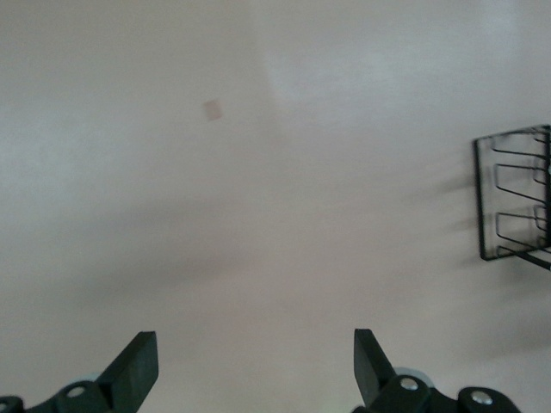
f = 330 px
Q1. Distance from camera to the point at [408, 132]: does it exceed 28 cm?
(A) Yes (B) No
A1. (A)

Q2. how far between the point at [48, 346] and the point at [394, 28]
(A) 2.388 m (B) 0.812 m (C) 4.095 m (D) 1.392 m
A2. (B)

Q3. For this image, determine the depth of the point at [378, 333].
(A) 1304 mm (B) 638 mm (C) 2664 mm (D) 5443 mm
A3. (B)

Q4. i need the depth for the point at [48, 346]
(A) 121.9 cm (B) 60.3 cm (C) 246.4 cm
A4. (B)

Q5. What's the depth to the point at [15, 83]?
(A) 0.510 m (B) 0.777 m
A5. (A)

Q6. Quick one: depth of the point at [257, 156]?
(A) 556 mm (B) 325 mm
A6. (A)

